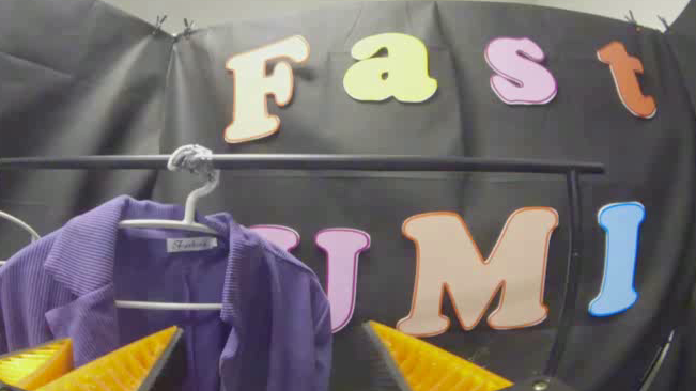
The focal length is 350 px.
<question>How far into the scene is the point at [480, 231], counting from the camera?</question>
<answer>69 centimeters</answer>
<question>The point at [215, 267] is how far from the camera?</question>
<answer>35 centimeters</answer>
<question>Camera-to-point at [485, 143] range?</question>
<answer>75 centimeters</answer>
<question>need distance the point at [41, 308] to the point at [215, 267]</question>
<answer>20 centimeters</answer>
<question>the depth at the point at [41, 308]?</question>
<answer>18 centimeters</answer>
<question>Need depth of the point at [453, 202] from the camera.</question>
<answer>72 centimeters</answer>
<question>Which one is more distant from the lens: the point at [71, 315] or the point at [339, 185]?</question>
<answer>the point at [339, 185]</answer>
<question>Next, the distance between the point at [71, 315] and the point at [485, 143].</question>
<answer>82 centimeters</answer>
